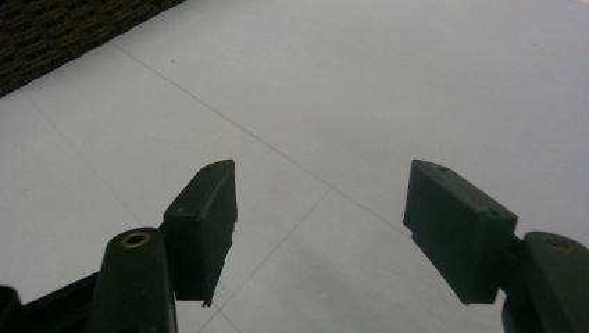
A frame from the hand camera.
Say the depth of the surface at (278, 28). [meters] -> about 0.296 m
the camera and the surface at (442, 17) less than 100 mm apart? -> no
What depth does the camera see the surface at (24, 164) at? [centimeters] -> about 22.0 cm
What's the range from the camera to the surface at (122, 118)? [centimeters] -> about 24.0 cm
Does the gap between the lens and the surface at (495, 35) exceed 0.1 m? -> yes
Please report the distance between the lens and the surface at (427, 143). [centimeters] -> about 19.8 cm
